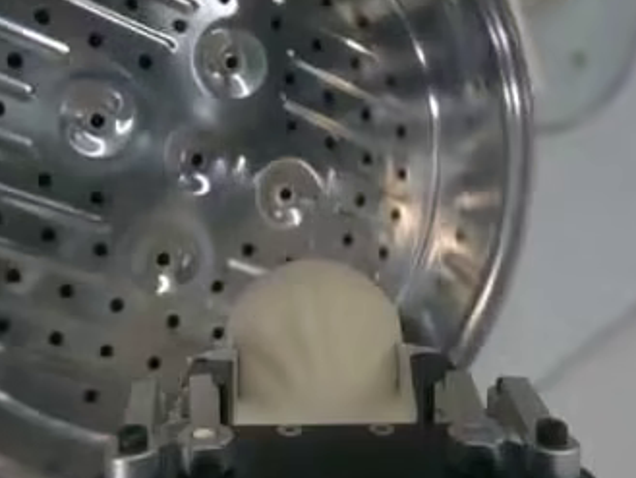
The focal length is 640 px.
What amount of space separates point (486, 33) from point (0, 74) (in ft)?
0.738

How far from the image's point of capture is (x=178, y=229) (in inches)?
12.48

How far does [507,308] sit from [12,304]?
17.45 inches

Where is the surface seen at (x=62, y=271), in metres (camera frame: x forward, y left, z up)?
(0.297, 0.121, -0.016)

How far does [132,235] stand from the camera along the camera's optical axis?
308 millimetres

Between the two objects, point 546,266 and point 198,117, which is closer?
point 198,117

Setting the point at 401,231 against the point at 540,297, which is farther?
the point at 540,297

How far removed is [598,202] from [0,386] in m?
0.554

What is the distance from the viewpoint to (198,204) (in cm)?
31.9

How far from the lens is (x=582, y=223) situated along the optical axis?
628 mm

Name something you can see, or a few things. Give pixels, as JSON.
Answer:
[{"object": "baozi", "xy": [319, 335]}]

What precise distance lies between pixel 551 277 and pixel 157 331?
42.5cm

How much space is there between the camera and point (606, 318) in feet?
2.141

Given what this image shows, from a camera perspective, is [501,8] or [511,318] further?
[511,318]

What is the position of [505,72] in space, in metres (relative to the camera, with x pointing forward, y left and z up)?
(0.307, -0.090, 0.080)

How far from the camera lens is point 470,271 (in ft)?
1.102

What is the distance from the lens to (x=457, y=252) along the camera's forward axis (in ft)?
1.133

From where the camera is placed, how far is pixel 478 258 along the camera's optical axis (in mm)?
334
